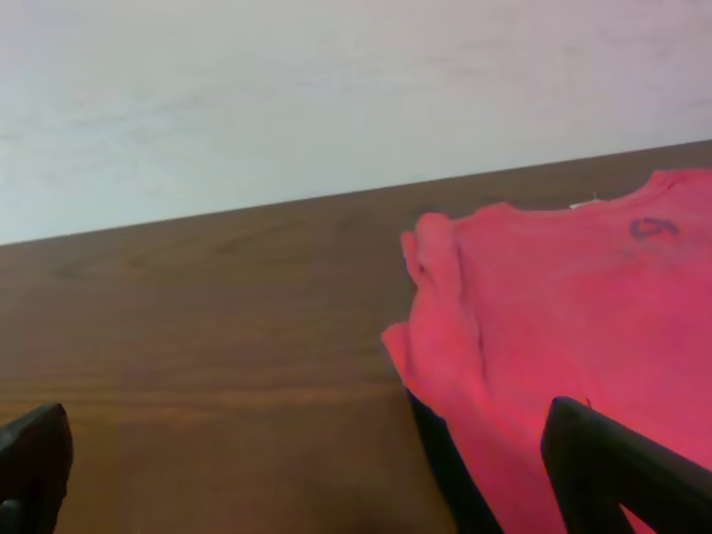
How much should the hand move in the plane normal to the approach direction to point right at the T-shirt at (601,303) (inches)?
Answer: 8.5 to the right / 3.9 down
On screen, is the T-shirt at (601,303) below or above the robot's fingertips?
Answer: above
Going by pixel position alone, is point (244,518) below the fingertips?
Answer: yes
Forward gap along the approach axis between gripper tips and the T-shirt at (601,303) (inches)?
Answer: 9.3
